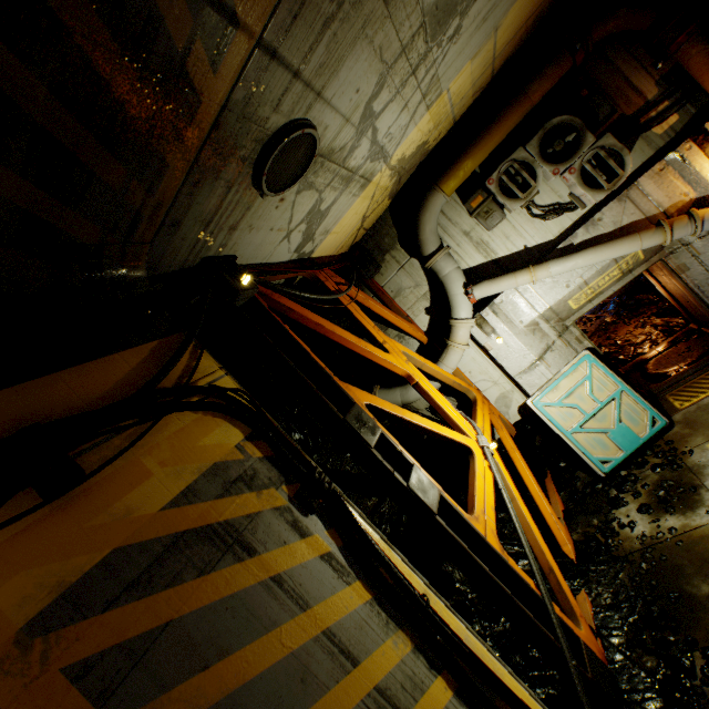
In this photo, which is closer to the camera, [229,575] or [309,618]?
[229,575]

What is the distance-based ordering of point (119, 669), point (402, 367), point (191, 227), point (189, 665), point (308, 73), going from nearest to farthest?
point (119, 669)
point (189, 665)
point (308, 73)
point (191, 227)
point (402, 367)

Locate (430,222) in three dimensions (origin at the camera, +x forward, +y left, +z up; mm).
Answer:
(7242, -1550, 2705)

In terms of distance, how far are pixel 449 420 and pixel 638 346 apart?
22.4ft

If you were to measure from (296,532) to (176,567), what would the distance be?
0.88 metres

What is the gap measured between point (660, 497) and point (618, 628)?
2285 mm

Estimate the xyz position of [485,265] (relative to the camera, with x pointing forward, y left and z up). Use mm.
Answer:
(7742, -2867, 1948)

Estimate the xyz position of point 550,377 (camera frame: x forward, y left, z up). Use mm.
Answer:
(7602, -4193, -487)

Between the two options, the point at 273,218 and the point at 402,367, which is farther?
the point at 402,367

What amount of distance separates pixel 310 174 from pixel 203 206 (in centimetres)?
154

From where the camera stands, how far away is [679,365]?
792 cm

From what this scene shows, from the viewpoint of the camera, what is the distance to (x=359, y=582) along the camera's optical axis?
277 centimetres

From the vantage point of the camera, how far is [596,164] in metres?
6.23

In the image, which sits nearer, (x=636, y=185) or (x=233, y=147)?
(x=233, y=147)

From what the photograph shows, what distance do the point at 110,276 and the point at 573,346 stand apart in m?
8.35

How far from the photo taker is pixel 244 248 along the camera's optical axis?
174 inches

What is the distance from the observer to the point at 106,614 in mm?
1698

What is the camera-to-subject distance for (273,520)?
8.56 feet

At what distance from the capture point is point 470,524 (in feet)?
14.3

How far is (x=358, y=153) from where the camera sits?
4719 millimetres

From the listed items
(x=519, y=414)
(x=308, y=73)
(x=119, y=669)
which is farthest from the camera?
(x=519, y=414)

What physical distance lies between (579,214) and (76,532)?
8.58m

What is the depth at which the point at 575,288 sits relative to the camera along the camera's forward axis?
711cm
